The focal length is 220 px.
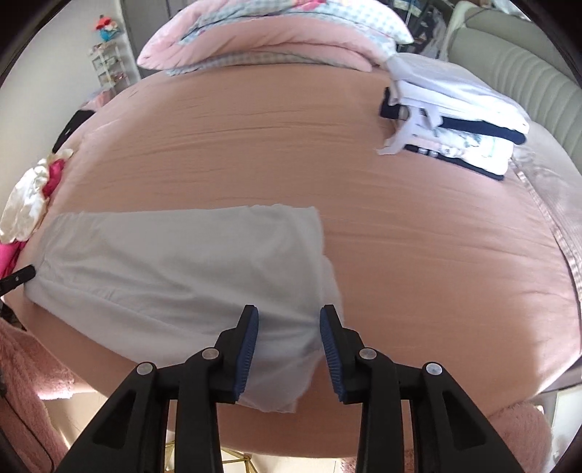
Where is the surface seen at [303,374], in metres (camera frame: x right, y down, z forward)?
(0.007, 0.072, 0.119)

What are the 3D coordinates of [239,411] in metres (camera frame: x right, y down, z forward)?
(-0.033, 0.102, 0.117)

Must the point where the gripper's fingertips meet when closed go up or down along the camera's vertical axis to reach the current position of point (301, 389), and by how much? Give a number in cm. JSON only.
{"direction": "down", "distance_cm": 4.6}

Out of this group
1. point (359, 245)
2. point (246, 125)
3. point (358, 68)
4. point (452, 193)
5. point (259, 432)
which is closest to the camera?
point (259, 432)

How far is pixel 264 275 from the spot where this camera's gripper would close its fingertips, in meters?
0.031

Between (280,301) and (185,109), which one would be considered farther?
(185,109)

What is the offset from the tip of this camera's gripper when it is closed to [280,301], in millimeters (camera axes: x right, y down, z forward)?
(-7, -7, 4)

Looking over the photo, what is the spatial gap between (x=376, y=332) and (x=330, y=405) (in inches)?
2.29

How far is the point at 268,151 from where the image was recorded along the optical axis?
0.825ft

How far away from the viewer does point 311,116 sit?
299 mm

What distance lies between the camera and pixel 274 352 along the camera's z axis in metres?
0.121

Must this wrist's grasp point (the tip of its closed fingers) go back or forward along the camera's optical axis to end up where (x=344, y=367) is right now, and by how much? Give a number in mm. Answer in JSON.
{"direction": "back", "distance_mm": 59}

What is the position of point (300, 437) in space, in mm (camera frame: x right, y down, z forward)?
(6, 116, 106)

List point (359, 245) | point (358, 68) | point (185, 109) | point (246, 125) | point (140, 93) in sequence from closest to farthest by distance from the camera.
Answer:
point (359, 245), point (246, 125), point (185, 109), point (358, 68), point (140, 93)

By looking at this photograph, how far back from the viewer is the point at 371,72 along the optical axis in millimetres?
473

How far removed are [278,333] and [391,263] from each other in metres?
0.102

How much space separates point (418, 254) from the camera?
166mm

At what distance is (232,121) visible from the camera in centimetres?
30.6

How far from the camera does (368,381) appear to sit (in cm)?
6.5

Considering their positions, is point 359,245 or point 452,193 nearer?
point 359,245

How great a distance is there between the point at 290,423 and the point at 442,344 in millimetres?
119

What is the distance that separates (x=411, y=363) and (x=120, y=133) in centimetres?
66.7

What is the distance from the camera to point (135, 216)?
19.3cm

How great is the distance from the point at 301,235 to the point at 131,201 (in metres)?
0.226

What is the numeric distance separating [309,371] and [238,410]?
55mm

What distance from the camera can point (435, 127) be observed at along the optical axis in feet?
0.659
